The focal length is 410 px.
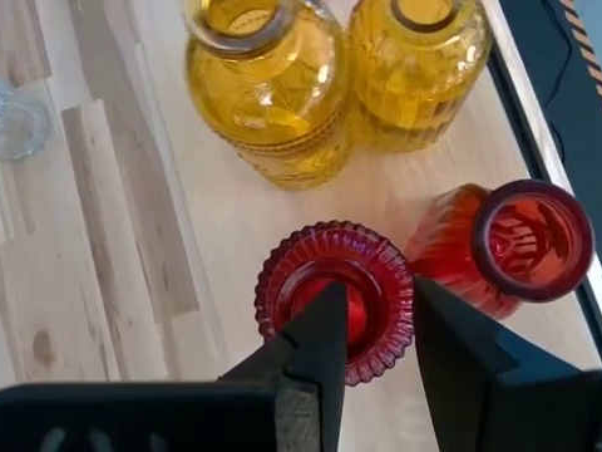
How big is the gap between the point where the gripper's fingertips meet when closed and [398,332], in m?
0.012

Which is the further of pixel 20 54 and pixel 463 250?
pixel 20 54

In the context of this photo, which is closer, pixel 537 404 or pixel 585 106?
pixel 537 404

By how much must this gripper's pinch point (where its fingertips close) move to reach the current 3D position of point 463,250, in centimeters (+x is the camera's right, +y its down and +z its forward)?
(3.8, -1.0, 3.8)

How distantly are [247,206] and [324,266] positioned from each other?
0.438 ft

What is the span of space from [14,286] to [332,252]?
1.358 ft

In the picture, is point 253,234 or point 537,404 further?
point 253,234

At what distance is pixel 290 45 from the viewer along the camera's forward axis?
132 mm

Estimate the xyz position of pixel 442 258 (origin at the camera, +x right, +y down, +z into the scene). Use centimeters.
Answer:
(5.5, 1.3, 15.5)

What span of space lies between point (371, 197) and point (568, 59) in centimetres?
129.2

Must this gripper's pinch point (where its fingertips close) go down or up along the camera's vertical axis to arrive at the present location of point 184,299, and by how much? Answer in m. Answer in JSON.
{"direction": "down", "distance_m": 0.050}

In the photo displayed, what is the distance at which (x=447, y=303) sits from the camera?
8.5cm

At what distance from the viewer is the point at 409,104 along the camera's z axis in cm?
17.4

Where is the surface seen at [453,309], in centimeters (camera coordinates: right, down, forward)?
(3.2, 1.7, 8.2)

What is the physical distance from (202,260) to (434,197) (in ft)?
0.456

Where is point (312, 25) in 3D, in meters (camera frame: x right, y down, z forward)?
(0.004, -0.069, 0.141)

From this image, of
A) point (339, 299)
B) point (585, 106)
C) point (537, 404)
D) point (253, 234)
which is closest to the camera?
point (537, 404)

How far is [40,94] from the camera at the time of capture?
438 millimetres

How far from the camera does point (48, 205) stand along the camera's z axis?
42.2cm

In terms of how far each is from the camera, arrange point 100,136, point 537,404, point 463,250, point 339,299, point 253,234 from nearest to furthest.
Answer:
point 537,404, point 339,299, point 463,250, point 253,234, point 100,136

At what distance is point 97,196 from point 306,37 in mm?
344

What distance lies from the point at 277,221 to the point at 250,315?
0.056 m

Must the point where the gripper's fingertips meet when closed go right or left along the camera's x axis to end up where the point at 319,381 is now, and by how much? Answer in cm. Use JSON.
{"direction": "left", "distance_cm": 1.9}

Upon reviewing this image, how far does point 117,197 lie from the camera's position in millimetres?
414

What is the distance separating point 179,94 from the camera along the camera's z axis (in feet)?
0.845

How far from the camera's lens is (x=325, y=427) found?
65 mm

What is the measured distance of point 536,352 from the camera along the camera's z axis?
2.47 inches
